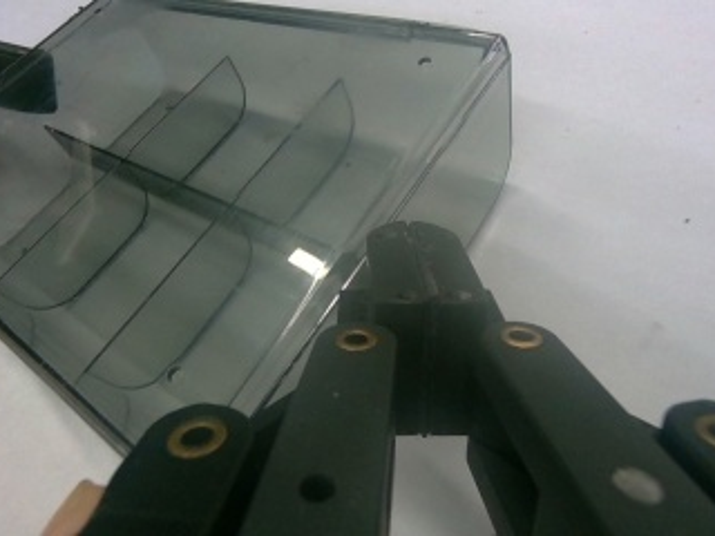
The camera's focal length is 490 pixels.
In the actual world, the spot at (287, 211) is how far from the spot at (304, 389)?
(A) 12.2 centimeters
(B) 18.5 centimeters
A
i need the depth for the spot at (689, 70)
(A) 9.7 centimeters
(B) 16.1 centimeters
B
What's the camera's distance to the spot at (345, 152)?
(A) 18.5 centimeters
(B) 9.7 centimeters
A
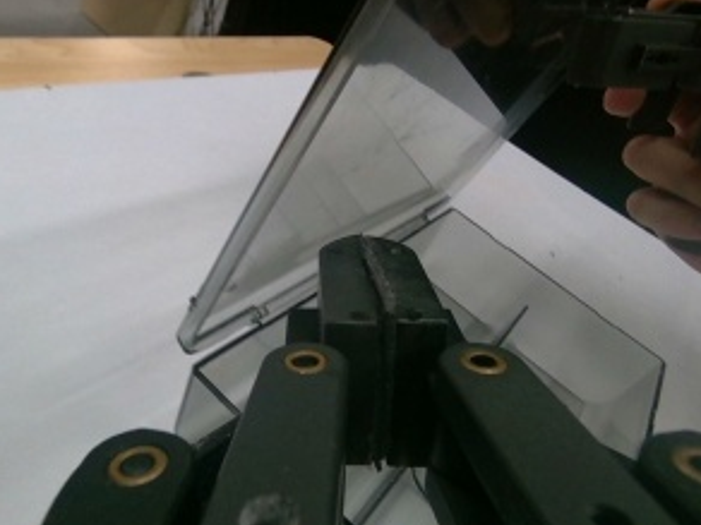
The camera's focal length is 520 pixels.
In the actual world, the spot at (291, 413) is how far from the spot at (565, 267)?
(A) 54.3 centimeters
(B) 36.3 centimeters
B
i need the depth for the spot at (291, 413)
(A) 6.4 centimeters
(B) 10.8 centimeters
A
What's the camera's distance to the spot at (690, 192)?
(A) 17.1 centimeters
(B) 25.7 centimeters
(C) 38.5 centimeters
B
